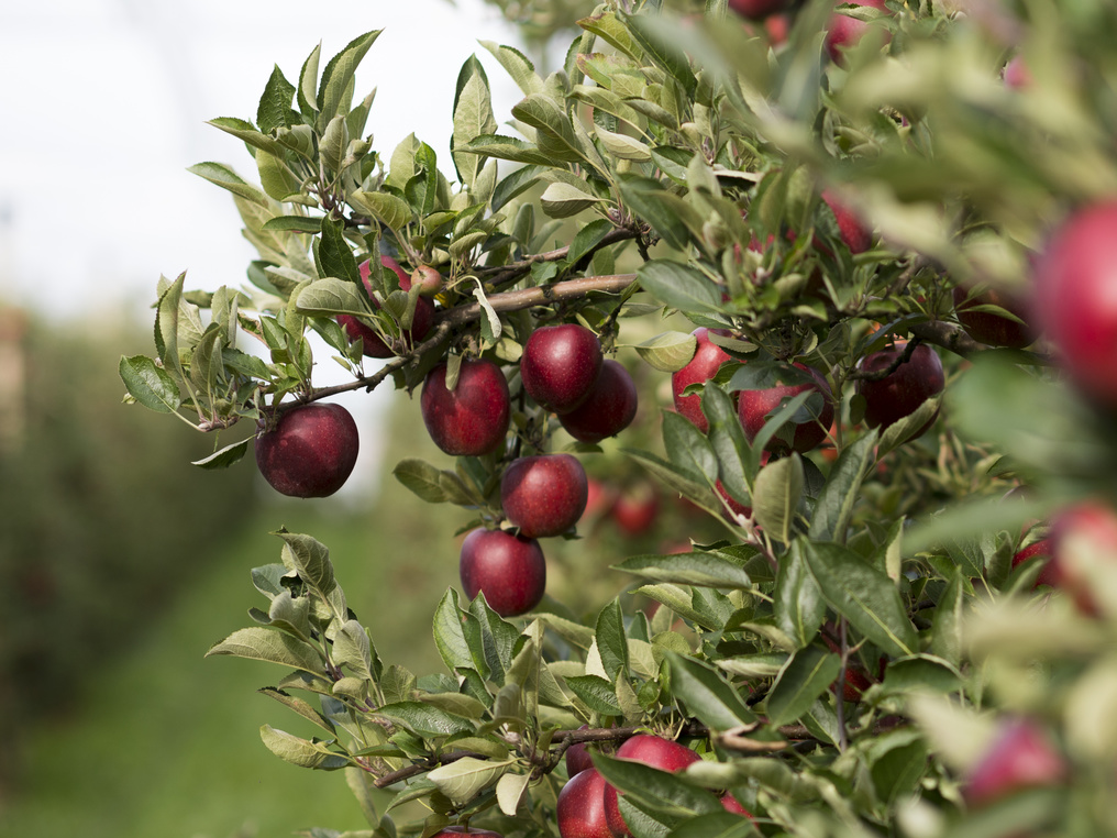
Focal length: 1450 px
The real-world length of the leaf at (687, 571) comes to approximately 0.080m.
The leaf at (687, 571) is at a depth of 0.878m.
